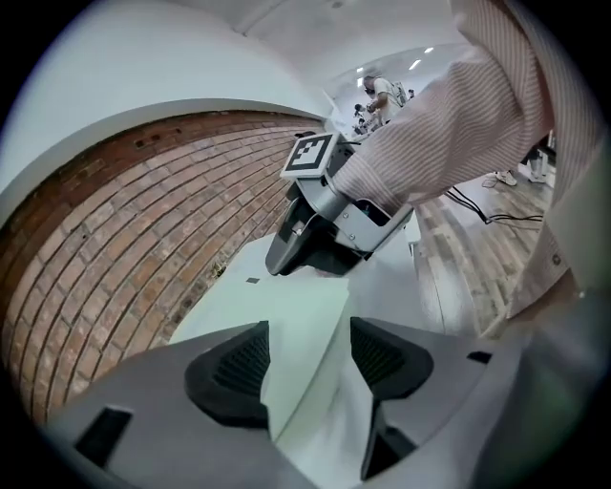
A string stretched from the surface at x=338, y=220 to the surface at x=421, y=251 would measure one hundred five centimetres.
From the viewpoint of this photo, the surface at x=226, y=151 is sixty-one centimetres away.
The surface at x=338, y=220 appears at a camera distance of fourteen centimetres.
The estimated depth of the surface at x=189, y=291 from the camera is forty centimetres.
The estimated depth of the surface at x=321, y=142 from the camera is fourteen centimetres.
The straight-line distance between the surface at x=253, y=252 and the surface at x=189, y=291 is twenty-seven centimetres.
Going straight from the surface at x=321, y=142 to the surface at x=226, y=151 covers seventy-five centimetres.
